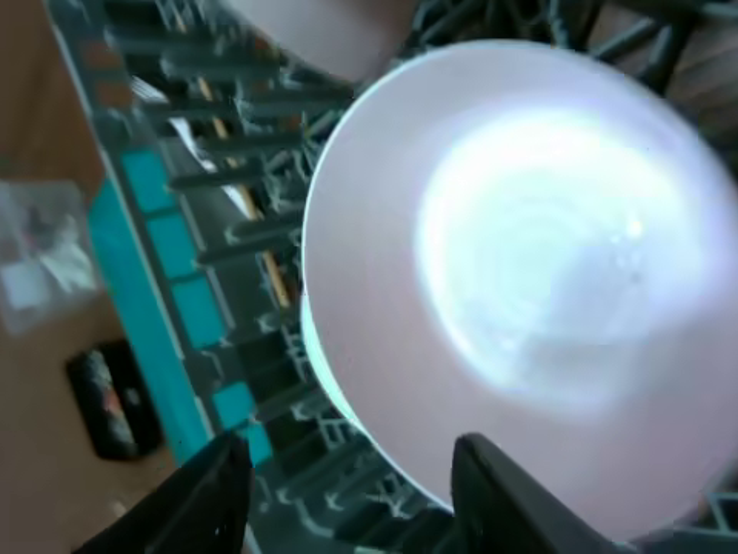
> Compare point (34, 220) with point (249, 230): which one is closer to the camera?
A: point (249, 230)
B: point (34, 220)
A
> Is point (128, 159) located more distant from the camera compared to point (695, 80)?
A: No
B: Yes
B
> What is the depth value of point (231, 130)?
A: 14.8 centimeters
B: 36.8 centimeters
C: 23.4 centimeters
B
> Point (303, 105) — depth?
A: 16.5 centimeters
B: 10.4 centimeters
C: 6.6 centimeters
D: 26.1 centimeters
D
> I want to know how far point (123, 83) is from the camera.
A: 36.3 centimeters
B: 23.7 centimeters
A
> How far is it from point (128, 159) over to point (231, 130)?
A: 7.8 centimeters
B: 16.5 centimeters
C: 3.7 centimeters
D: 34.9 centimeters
A
